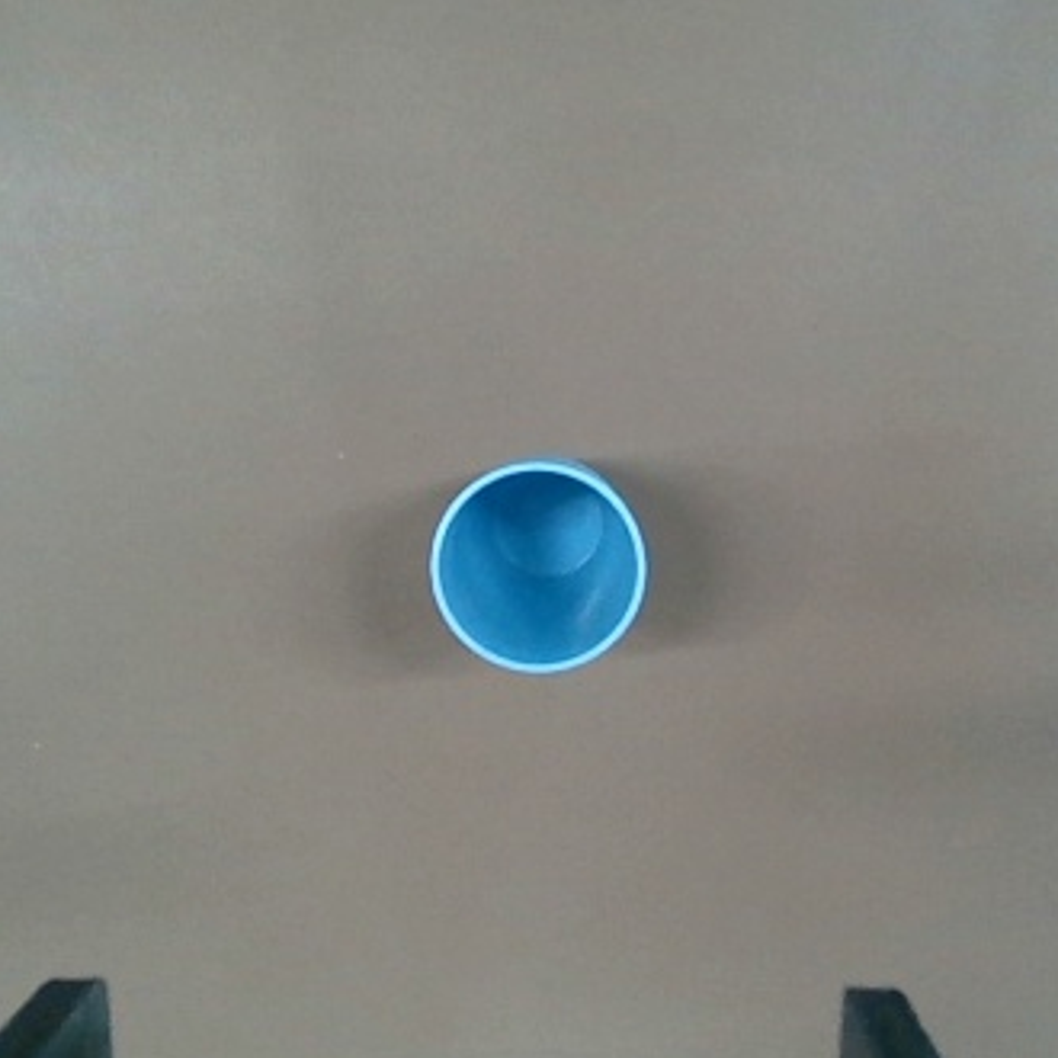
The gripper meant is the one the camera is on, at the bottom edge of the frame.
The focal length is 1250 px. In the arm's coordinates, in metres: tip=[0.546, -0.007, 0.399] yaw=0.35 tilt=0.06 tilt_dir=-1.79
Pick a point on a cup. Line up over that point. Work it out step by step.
Cup: at (537, 546)
Spot straight below the gripper: (564, 553)
Gap right in the image ~ -0.012 m
Gap up in the image ~ 0.002 m
Image right, in the arm's axes = (cos(yaw), sin(yaw)) = (cos(0.35), sin(0.35)) = (0.939, 0.343)
Image up, in the arm's axes = (-sin(yaw), cos(yaw)) = (-0.343, 0.939)
Move = gap right * image right + gap up * image up = -0.012 * (0.939, 0.343) + 0.002 * (-0.343, 0.939) = (-0.012, -0.002) m
Target = tip + move = (0.546, -0.007) + (-0.012, -0.002) = (0.534, -0.009) m
Distance to move = sqrt((-0.012)**2 + (-0.002)**2) = 0.012 m
Lined up before the move (within 0.02 m)? 0.012 < 0.02, so yes
